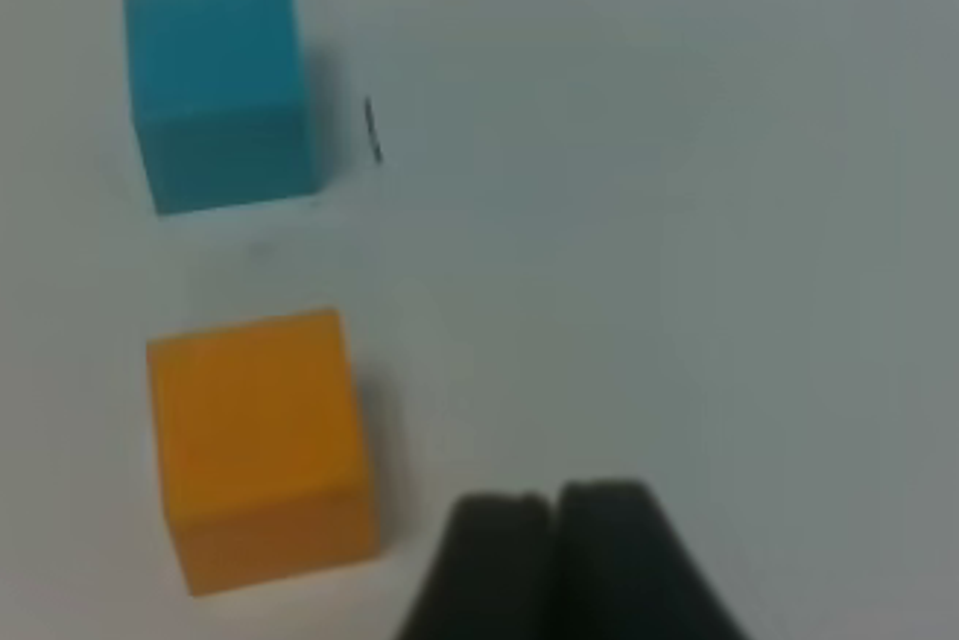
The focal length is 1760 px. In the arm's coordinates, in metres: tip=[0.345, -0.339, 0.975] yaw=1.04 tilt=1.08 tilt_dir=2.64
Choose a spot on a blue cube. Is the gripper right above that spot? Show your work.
Blue cube: at (217, 62)
Where the gripper would land: below the picture
Error right in the picture ~ -0.071 m
Error up in the picture ~ 0.219 m
Picture right, in the arm's axes = (cos(yaw), sin(yaw)) = (cos(1.04), sin(1.04)) = (0.506, 0.862)
Picture up, in the arm's axes = (-sin(yaw), cos(yaw)) = (-0.862, 0.506)
Move = error right * picture right + error up * picture up = -0.071 * (0.506, 0.862) + 0.219 * (-0.862, 0.506) = (-0.225, 0.050) m
New position = tip + move = (0.345, -0.339) + (-0.225, 0.050) = (0.120, -0.289) m
Length of the move = sqrt((-0.225)**2 + 0.050**2) = 0.230 m
Lined up (within 0.02 m)? 0.230 >= 0.02, so no
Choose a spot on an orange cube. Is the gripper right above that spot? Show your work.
Orange cube: at (270, 495)
Where the gripper would land: below the picture
Error right in the picture ~ -0.053 m
Error up in the picture ~ 0.112 m
Picture right, in the arm's axes = (cos(yaw), sin(yaw)) = (cos(1.04), sin(1.04)) = (0.506, 0.862)
Picture up, in the arm's axes = (-sin(yaw), cos(yaw)) = (-0.862, 0.506)
Move = error right * picture right + error up * picture up = -0.053 * (0.506, 0.862) + 0.112 * (-0.862, 0.506) = (-0.123, 0.011) m
New position = tip + move = (0.345, -0.339) + (-0.123, 0.011) = (0.222, -0.328) m
Length of the move = sqrt((-0.123)**2 + 0.011**2) = 0.123 m
Lined up (within 0.02 m)? 0.123 >= 0.02, so no
